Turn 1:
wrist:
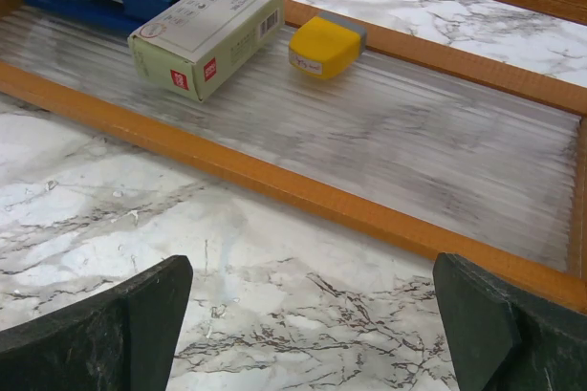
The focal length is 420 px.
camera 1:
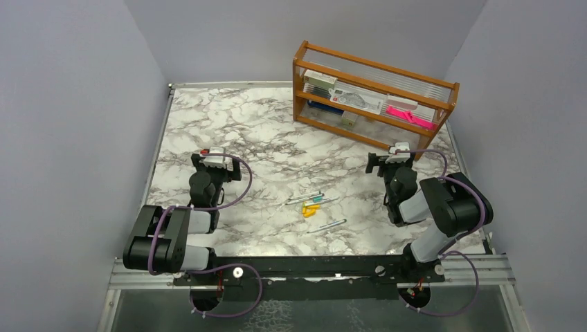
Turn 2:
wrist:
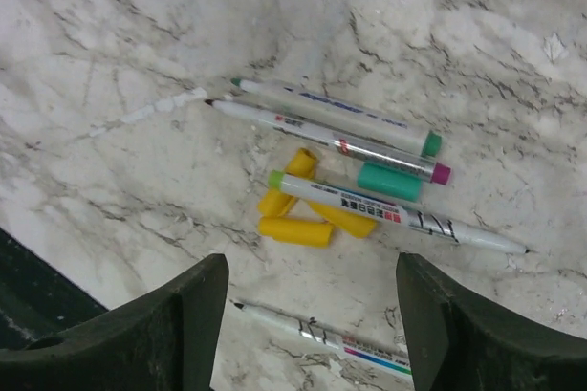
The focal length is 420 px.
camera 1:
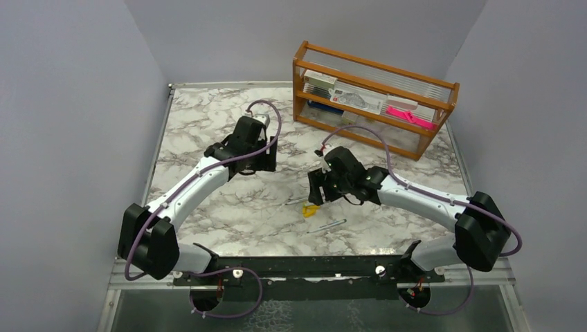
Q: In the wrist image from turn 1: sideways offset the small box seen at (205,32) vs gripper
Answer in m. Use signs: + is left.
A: +0.07
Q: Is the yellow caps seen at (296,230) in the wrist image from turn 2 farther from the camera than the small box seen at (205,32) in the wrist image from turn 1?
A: No
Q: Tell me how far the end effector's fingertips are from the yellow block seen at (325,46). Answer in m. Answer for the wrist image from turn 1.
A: 0.20
